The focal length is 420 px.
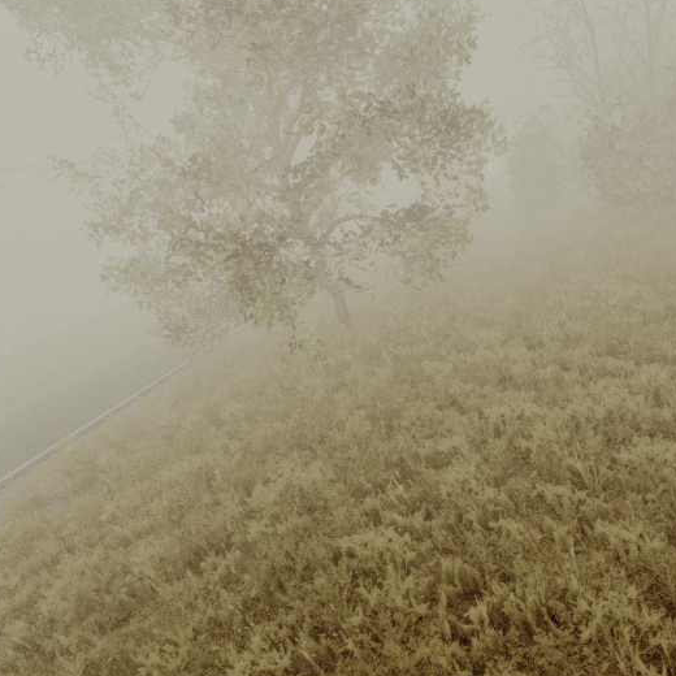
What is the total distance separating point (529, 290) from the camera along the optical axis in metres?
10.8

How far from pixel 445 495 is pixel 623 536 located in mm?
1632

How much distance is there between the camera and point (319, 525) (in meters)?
5.41

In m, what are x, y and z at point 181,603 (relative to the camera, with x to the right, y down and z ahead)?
(-1.56, 2.67, 4.14)

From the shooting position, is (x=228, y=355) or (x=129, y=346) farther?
(x=129, y=346)

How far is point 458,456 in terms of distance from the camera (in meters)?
5.17

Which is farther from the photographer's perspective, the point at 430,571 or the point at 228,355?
the point at 228,355

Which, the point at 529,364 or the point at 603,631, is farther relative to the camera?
the point at 529,364

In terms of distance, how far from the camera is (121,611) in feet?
16.6

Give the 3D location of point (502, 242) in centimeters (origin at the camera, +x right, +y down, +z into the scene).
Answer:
(647, -371, 1614)

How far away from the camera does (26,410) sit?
52.7ft

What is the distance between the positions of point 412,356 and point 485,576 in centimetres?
578

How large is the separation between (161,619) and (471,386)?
17.1 ft

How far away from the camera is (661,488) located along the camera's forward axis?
12.2 feet

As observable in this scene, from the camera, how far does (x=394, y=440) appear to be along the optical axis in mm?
5618

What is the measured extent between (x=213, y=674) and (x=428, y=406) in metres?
4.03

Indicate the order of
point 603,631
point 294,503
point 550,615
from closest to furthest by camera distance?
point 603,631 → point 550,615 → point 294,503

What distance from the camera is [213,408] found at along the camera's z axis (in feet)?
29.6

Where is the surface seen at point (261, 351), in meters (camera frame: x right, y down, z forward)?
(-2.35, 0.46, 13.16)

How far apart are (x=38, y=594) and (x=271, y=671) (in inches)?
156

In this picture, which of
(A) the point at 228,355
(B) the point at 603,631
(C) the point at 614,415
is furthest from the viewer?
(A) the point at 228,355

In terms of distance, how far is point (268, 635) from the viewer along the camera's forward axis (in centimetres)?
404

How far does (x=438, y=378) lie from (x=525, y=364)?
1.53 metres
